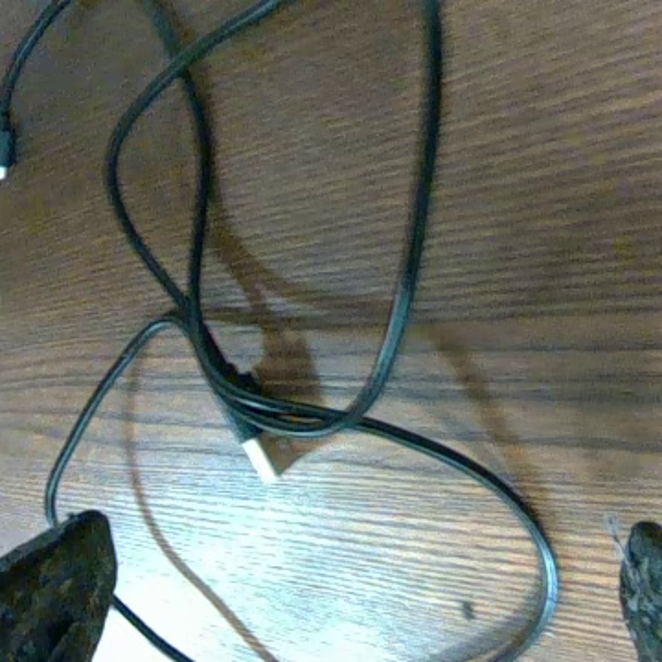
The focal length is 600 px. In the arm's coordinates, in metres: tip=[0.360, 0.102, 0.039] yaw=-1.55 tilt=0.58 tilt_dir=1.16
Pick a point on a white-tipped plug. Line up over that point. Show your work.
White-tipped plug: pixel (260, 455)
Where the gripper would land: (482, 446)
Error right in the image ≈ -0.061 m
Error up in the image ≈ -0.013 m
Image right, in the arm's axes = (cos(yaw), sin(yaw)) = (cos(-1.55), sin(-1.55)) = (0.021, -1.000)
Image up, in the arm's axes = (-sin(yaw), cos(yaw)) = (1.000, 0.021)
Move = error right · image right + error up · image up = -0.061 · (0.021, -1.000) + (-0.013) · (1.000, 0.021) = (-0.014, 0.061) m
Goal = tip + move = (0.360, 0.102) + (-0.014, 0.061) = (0.346, 0.163) m
Length of the move = √((-0.014)² + 0.061²) = 0.063 m
Already lined up (within 0.02 m)? 0.063 ≥ 0.02, so no
